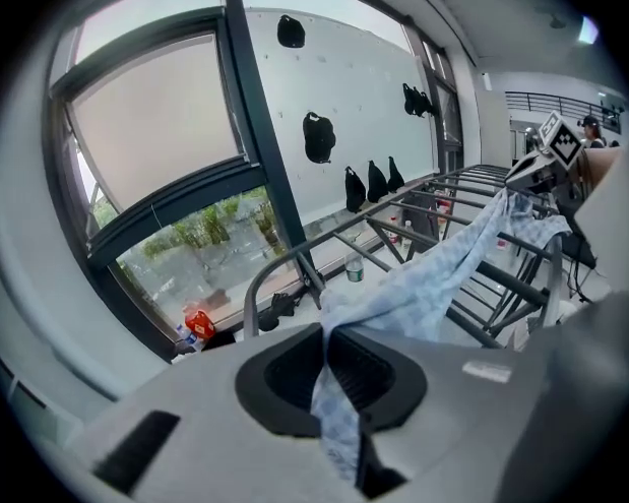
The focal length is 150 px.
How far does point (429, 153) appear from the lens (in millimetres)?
1110

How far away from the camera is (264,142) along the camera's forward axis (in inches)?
18.71

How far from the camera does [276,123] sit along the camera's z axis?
543 mm

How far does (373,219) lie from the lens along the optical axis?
0.406 meters

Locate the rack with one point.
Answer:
[298,256]

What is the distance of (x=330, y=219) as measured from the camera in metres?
0.860

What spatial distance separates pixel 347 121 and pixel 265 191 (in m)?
0.602

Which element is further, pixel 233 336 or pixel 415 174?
pixel 415 174

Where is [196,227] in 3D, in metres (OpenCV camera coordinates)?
(-0.536, -0.108, 0.598)

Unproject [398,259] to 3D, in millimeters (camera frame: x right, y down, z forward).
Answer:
(313, 32, 526)

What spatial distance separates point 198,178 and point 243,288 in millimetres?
594

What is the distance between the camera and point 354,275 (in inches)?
28.37

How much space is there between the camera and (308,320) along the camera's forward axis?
721mm

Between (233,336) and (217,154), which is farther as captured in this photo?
(233,336)

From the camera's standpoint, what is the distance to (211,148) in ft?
1.603

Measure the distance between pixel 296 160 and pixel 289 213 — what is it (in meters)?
0.272

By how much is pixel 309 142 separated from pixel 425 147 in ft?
3.957

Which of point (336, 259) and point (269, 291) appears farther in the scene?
point (336, 259)
